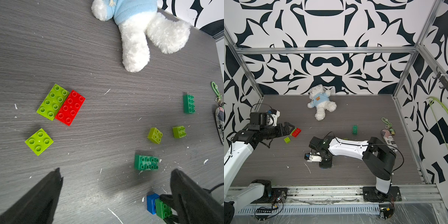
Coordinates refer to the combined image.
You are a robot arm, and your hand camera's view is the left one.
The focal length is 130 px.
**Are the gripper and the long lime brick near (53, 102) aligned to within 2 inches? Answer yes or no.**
no

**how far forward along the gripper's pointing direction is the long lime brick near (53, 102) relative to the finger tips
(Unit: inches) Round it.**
6 inches

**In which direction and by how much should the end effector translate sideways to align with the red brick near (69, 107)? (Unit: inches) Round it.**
left by 3 inches

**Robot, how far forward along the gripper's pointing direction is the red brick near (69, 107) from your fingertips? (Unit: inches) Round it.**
6 inches

